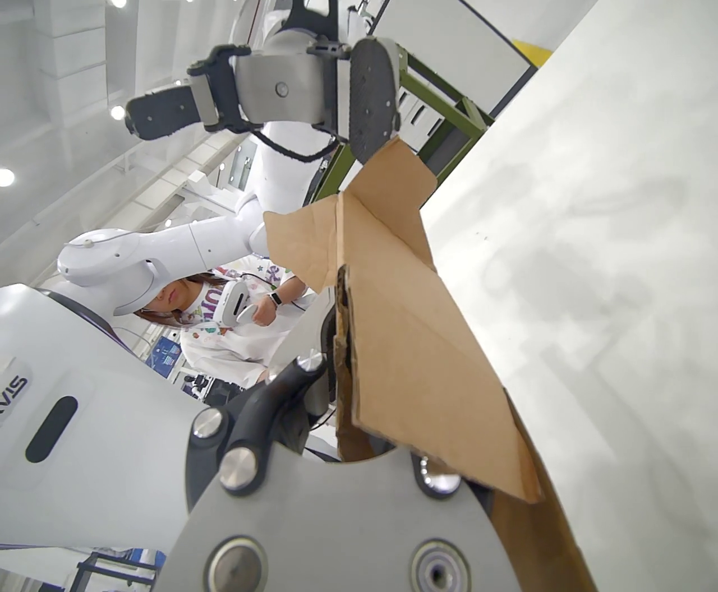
Q1. How far from the camera would you say the surface at (213,257) is? Use cm. Number only.
A1. 45.9

Q2. Please determine how far apart the surface at (86,169) and the surface at (489,28) are. Use cm. Number only.
A2. 533.0

Q3. how far behind the surface at (97,428), depth-wise, is the surface at (498,44)? Use cm. Number only.
A3. 75.5

Q4. the depth at the surface at (86,169)? Use cm. Number only.
A4. 368.6

